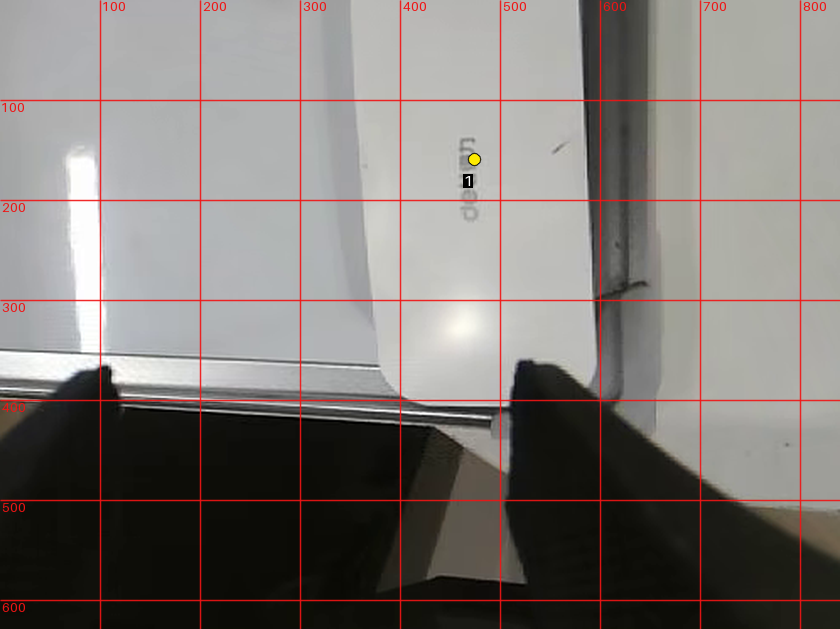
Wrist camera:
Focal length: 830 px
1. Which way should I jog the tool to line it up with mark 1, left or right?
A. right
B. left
A. right
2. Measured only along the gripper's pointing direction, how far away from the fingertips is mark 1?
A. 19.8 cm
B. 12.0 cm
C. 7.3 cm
B. 12.0 cm
